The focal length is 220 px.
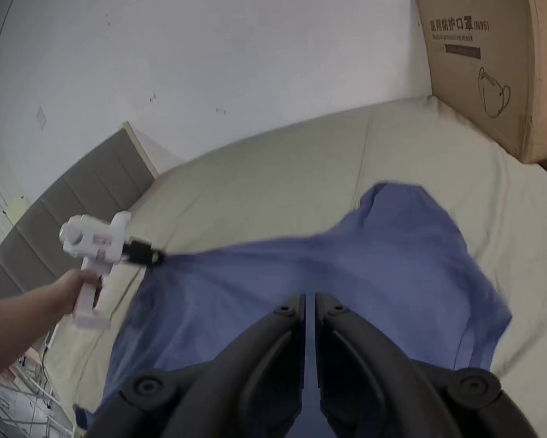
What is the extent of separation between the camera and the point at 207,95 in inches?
35.70

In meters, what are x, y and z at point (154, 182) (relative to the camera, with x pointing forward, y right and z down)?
(1.170, -0.685, -0.196)

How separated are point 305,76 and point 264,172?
1.584 ft

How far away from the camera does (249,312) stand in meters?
0.306

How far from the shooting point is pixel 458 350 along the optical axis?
0.151 m

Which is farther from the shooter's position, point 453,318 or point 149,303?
point 149,303

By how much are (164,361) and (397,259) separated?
15.16 inches

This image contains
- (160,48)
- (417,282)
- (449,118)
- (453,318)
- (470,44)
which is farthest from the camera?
(160,48)

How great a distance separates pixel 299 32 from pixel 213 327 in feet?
3.110

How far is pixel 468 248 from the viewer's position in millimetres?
222

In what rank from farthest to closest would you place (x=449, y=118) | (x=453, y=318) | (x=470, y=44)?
(x=449, y=118)
(x=470, y=44)
(x=453, y=318)

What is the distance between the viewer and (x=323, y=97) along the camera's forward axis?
81.5 centimetres

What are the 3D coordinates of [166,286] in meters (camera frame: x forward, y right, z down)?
(0.421, -0.221, 0.138)

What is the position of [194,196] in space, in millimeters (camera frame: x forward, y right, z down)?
(708, -258, -69)

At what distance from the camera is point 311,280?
1.004 feet

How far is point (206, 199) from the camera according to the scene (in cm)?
65.3

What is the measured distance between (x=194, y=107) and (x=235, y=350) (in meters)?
1.118

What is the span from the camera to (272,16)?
0.626 meters

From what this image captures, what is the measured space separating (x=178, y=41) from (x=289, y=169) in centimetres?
82.6

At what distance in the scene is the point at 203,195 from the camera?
689 millimetres

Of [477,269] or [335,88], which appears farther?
[335,88]

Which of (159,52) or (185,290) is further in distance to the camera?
(159,52)

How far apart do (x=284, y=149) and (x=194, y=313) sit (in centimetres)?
55.0
